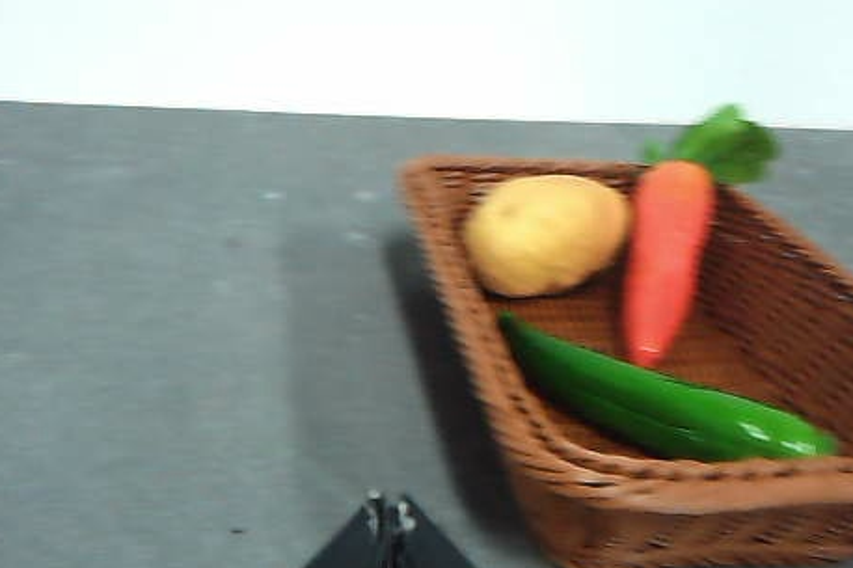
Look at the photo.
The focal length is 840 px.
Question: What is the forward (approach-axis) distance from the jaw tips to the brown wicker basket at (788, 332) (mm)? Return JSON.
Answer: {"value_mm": 263}

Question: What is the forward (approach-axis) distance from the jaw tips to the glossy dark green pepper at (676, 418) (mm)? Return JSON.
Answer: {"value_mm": 178}

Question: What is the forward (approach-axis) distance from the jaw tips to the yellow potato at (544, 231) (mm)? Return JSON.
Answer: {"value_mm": 300}

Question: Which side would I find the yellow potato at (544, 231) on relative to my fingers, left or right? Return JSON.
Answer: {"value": "right"}

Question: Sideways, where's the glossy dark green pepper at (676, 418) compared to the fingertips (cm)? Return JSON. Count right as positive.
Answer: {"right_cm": 10.9}

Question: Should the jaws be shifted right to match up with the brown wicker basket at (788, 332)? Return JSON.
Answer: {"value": true}

